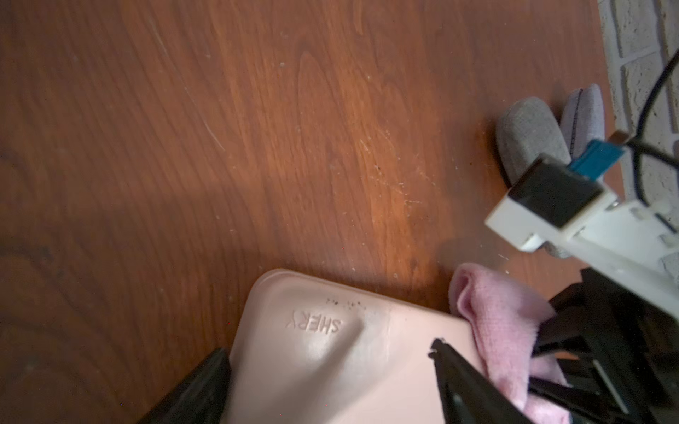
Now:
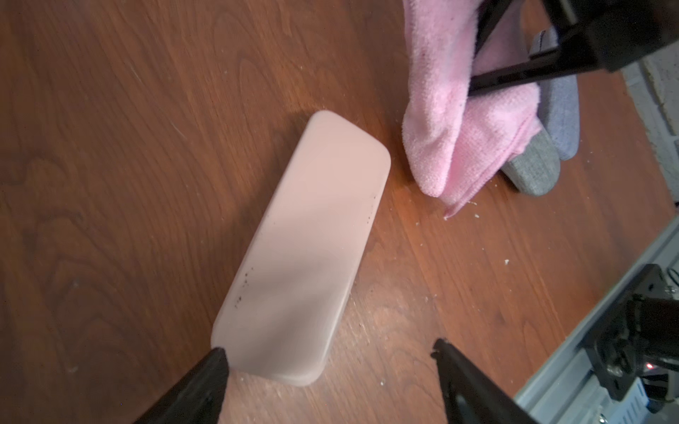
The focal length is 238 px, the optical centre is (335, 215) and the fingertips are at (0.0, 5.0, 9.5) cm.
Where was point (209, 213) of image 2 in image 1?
[244, 258]
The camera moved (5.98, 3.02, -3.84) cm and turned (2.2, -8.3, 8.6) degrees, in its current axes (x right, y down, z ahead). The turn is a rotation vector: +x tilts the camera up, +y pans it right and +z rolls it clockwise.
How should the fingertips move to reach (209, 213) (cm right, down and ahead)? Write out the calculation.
Same point in image 1: (244, 258)
Lens distortion: small
With the camera's turn undone = (244, 258) rotated by (-2.2, 8.3, -8.6) degrees = (289, 276)
Shift in x = 289 - 209 = 80 px
Pixels from centre = 289 - 335 = -46 px
Depth = (focal length * move right - pixels from centre * move ahead) / shift = (238 * 5.98 - (-46) * (-3.84)) / 80 = (1423.24 - 176.64) / 80 = 1246.6 / 80 = 15.6 cm
Right of the camera = (x - centre x) * depth / focal length = (209 - 335) * 15.6 / 238 = -8.3 cm
Down from the camera = (y - centre y) * depth / focal length = (213 - 215) * 15.6 / 238 = -0.1 cm
Offset = (right, down, depth) - fingertips = (-8.3, -0.1, 15.6) - (0.0, 5.0, 9.5) = (-8.3, -5.1, 6.1) cm
Would the fingertips close on that exact spot? no
